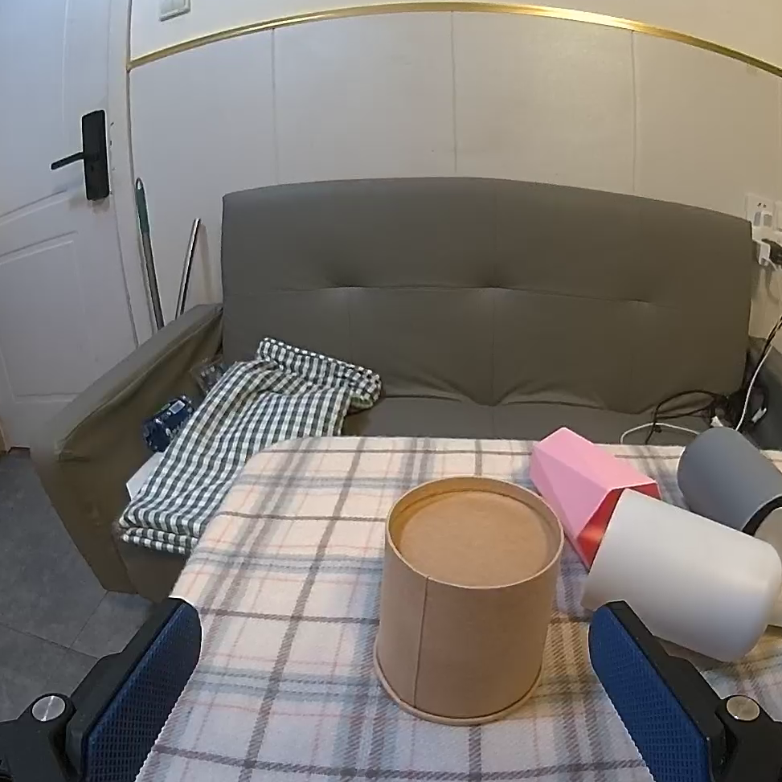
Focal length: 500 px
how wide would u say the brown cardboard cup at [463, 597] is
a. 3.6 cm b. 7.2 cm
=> b
